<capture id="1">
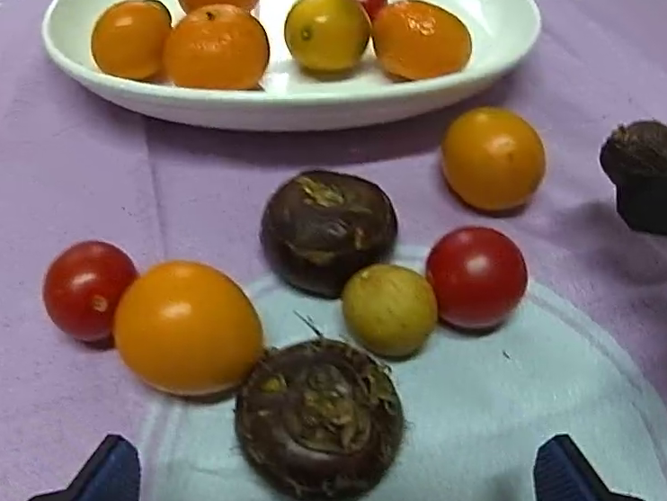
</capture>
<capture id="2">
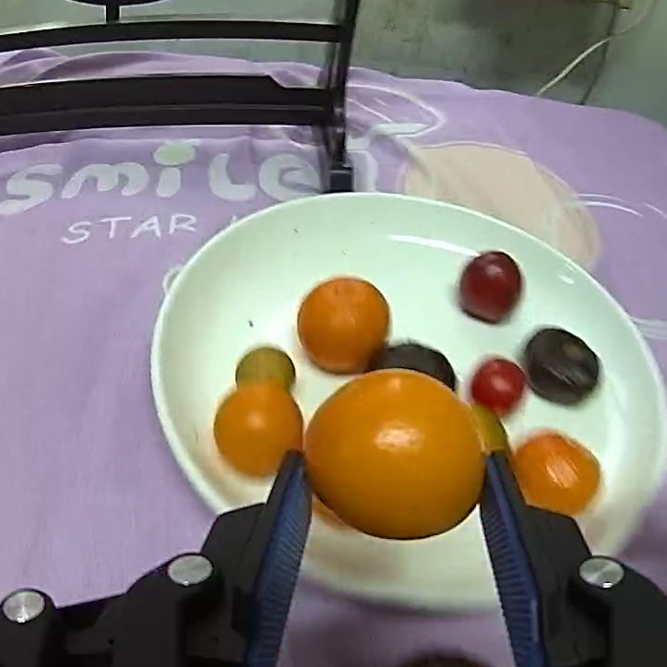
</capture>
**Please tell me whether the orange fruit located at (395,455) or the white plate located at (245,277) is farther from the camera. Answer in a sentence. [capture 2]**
Checking the orange fruit located at (395,455) against the white plate located at (245,277), the farther from the camera turns out to be the white plate.

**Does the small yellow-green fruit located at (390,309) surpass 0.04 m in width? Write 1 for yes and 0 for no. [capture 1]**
0

